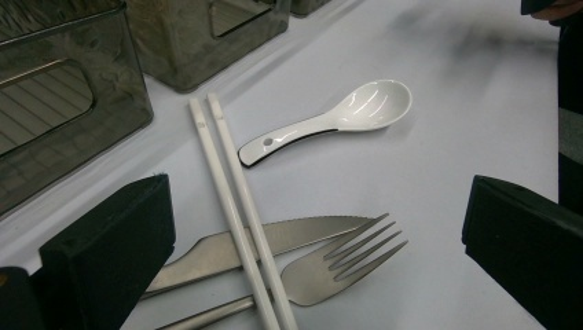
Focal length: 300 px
(1) Which is closer: the spot at pixel (183,198), the spot at pixel (338,146)?
Solution: the spot at pixel (183,198)
(2) In this picture, how far from the camera is the spot at pixel (7,216)? Roughly is fine.
Solution: 16 cm
(3) Range to the spot at pixel (398,131)? Roughly is fine.
Solution: 23 cm
(4) How far into the scene is the spot at pixel (560,48), counting from the camera? Roughly is fine.
Solution: 35 cm
